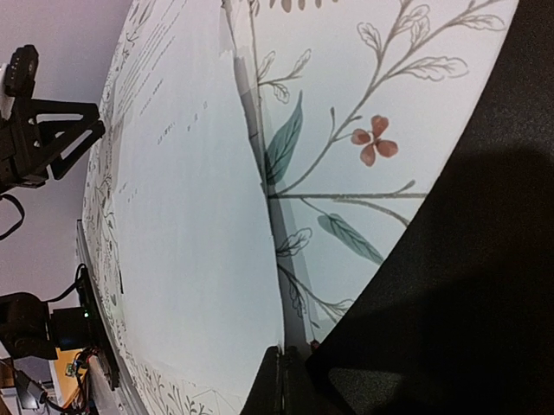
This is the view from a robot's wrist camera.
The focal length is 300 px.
**Question:** If I tell the robot to shift its gripper rightward in the camera frame, will that help it reach the black folder at pixel (458, 258)?
**Answer:** yes

**Question:** If this photo were printed and then turned round through a full circle, which side would the black folder at pixel (458, 258) be on, right or left?
**Answer:** right

